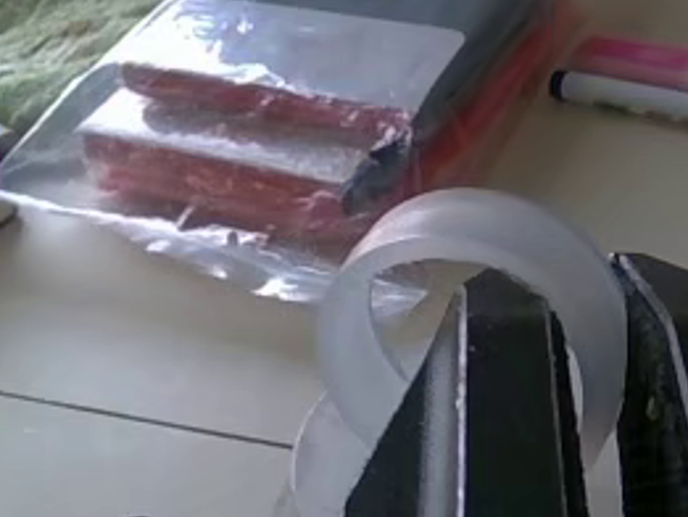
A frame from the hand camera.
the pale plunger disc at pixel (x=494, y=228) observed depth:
4.0 inches.
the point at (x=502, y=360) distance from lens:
2.9 inches.
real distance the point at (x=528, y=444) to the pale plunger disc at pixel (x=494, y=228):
1.5 inches.
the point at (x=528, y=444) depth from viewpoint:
2.6 inches.
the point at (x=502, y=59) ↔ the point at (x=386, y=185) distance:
3.2 inches.
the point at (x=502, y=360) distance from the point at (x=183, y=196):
14.8 inches.
